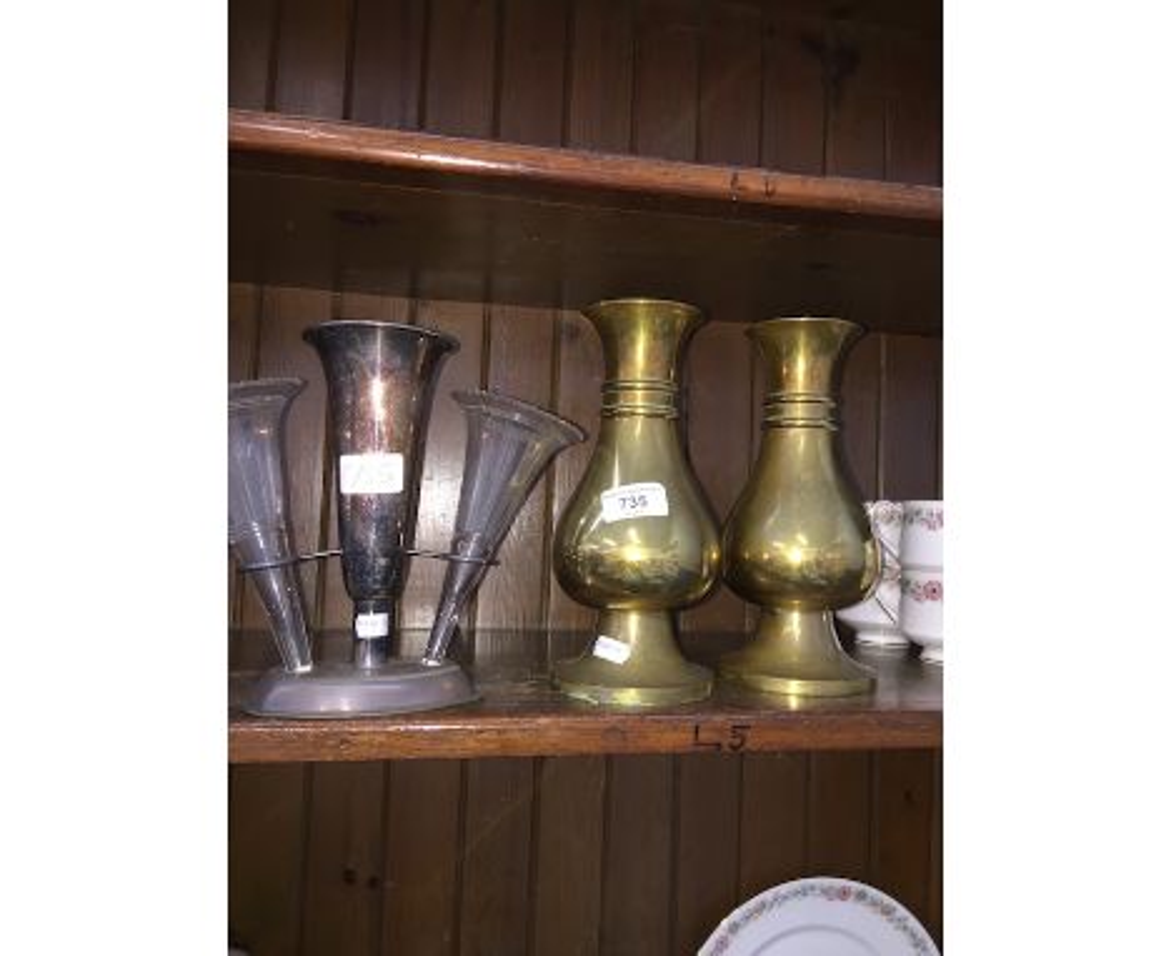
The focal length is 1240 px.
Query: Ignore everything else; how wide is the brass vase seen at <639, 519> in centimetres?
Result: approximately 10.0 centimeters
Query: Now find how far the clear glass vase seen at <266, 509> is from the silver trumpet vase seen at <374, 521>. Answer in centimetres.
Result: approximately 6.7 centimeters
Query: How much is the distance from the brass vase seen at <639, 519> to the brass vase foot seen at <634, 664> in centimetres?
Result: approximately 9.5 centimeters
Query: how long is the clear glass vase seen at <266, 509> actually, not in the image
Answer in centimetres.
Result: approximately 18.0 centimeters
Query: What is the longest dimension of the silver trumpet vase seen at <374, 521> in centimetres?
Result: approximately 24.4 centimeters
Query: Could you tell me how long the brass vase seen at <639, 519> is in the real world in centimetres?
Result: approximately 26.9 centimeters
